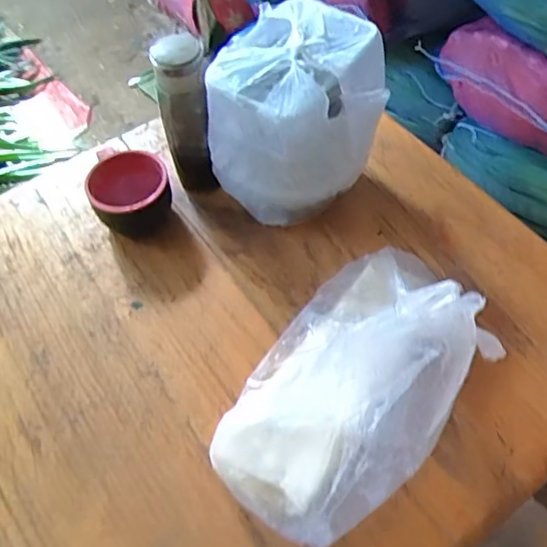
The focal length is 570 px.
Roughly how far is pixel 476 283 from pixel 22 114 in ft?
4.63

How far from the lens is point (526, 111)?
3.105ft

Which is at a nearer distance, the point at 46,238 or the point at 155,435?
the point at 155,435

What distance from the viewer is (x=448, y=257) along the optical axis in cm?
67.5

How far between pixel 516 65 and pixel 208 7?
0.96 meters

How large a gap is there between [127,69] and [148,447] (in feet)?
4.68

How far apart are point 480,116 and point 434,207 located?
0.44 m

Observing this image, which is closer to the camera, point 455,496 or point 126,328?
point 455,496

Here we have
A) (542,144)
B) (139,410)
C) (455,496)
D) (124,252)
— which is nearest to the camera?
(455,496)

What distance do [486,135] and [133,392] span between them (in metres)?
0.80

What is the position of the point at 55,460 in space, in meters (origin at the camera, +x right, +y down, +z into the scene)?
(-0.214, 0.183, 0.558)

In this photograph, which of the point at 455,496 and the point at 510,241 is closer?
the point at 455,496

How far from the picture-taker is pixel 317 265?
2.173 feet

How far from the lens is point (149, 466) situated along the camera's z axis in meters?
0.55

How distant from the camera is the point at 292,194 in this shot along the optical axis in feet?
2.08

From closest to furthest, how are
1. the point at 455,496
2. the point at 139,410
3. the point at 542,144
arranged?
the point at 455,496 → the point at 139,410 → the point at 542,144

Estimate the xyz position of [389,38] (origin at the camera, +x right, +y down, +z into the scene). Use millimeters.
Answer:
(221, -450, 1089)

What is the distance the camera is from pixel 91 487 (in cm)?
54.2

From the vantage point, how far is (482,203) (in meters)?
0.72

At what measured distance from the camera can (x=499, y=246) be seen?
26.84 inches

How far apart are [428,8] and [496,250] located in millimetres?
601

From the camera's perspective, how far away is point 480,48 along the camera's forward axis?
3.170 ft

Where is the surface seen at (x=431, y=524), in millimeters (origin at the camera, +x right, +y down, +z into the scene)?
(141, 225, 510)
